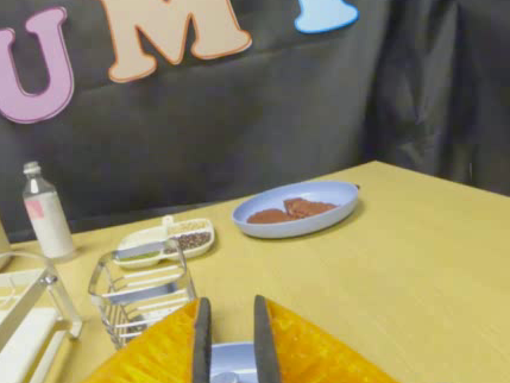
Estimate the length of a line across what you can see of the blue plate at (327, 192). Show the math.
Actual span ≈ 20.3 cm
Edge pixels: (236, 223), (359, 196)
Span in the image = √((359 - 236)² + (223 - 196)²) = 126 px
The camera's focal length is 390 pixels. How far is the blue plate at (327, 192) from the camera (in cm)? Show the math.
Distance from the camera = focal length × actual span / span in the image = 390 × 20.3 / 126 = 62.8 cm
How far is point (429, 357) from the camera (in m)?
0.213
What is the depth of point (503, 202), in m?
0.439
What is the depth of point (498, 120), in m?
0.857
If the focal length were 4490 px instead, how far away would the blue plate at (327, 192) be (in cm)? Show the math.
Distance from the camera = focal length × actual span / span in the image = 4490 × 20.3 / 126 = 723.4 cm
